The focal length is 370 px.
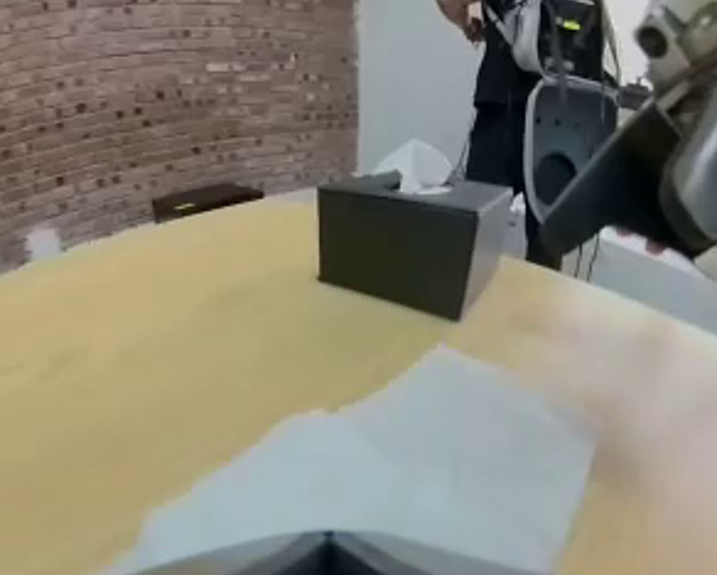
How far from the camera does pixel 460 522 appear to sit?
0.361 feet

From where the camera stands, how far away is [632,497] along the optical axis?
0.383ft

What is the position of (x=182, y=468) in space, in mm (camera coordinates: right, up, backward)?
(-69, -70, -124)

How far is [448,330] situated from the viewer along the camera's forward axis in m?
0.229

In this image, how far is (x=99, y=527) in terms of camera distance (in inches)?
3.77

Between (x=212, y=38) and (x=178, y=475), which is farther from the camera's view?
(x=212, y=38)

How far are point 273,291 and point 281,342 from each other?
7.1 cm

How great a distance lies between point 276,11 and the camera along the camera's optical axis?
1772 mm

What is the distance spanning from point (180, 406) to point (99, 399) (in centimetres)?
4.8

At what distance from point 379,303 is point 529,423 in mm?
131

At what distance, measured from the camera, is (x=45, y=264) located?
32.3 cm

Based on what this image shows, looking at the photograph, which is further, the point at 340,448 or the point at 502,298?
the point at 502,298

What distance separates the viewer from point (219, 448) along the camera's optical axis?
0.135m

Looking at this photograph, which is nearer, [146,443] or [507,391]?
[146,443]

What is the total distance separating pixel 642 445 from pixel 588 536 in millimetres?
65

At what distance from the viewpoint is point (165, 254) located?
0.341 metres

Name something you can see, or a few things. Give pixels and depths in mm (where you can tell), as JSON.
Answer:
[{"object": "box", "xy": [413, 244], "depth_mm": 242}, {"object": "person", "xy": [519, 15]}]

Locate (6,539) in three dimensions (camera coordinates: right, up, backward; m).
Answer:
(-0.130, -0.089, -0.082)
